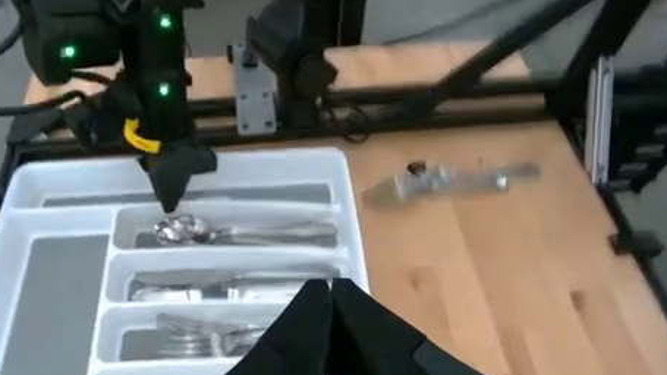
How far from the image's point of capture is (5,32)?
6.526ft

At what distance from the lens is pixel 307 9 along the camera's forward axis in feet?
1.71

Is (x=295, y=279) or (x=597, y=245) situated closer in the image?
(x=295, y=279)

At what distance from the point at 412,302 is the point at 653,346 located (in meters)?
0.25

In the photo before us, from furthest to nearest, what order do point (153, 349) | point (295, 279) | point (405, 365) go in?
point (295, 279) → point (153, 349) → point (405, 365)

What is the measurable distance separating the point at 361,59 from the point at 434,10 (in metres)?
1.71

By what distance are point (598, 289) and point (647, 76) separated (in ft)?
1.20

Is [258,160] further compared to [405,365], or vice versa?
[258,160]

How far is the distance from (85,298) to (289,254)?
22.4 centimetres

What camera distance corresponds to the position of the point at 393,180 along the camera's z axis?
1.948 feet

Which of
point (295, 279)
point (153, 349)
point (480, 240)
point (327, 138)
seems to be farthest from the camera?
point (327, 138)

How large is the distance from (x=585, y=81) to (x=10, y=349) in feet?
2.43

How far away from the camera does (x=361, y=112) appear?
65.7 cm

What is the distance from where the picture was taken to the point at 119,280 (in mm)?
477

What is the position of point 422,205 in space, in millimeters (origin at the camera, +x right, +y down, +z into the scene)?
(108, 23, 594)

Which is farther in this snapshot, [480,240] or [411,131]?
[411,131]

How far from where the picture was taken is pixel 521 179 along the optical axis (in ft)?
2.07

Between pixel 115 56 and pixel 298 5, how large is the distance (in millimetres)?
217

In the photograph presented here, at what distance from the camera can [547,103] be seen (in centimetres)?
69.4

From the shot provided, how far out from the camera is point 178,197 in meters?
0.47

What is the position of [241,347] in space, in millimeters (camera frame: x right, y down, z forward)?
(-92, 159, 455)

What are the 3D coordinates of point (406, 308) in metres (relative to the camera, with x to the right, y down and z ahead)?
(0.078, 0.130, 0.511)

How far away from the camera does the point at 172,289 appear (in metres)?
0.49
